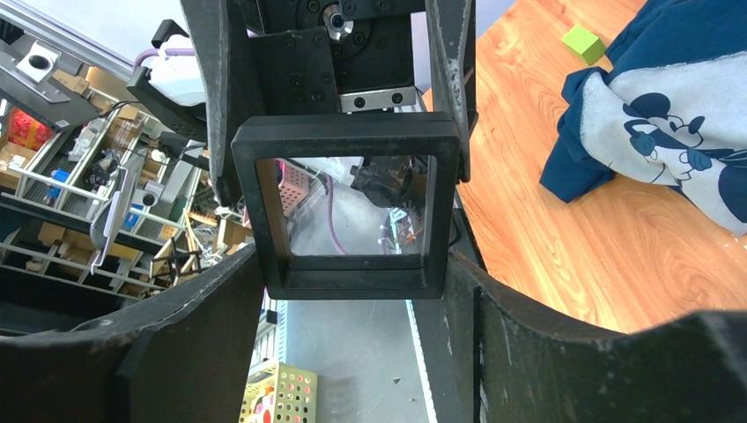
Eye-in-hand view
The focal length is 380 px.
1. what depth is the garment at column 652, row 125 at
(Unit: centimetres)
30.5 centimetres
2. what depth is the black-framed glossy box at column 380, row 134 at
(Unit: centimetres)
11.0 centimetres
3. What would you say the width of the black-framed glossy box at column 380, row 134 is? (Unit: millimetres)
67 millimetres
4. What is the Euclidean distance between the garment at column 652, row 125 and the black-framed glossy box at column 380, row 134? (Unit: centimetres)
30.3 centimetres
